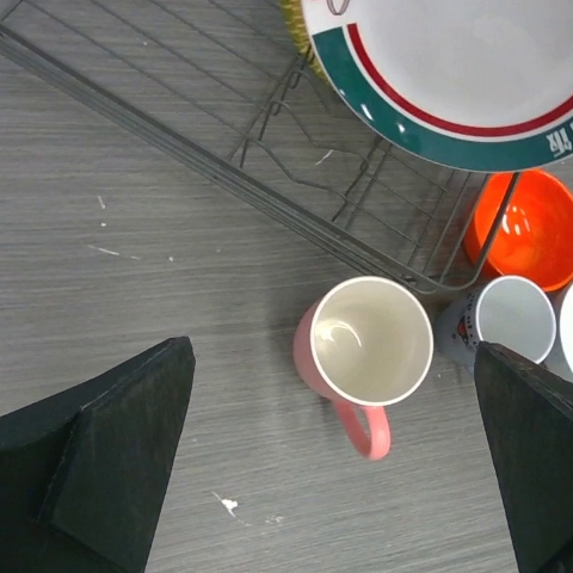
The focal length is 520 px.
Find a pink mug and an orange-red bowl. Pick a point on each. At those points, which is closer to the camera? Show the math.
Pink mug: at (364, 333), depth ≈ 41.1 cm
Orange-red bowl: at (540, 245), depth ≈ 46.4 cm
Comparison: 41.1 < 46.4
Answer: pink mug
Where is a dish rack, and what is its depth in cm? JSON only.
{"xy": [188, 68], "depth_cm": 43.3}
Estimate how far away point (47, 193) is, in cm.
38.2
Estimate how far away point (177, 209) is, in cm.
40.8
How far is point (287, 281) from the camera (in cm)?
42.2
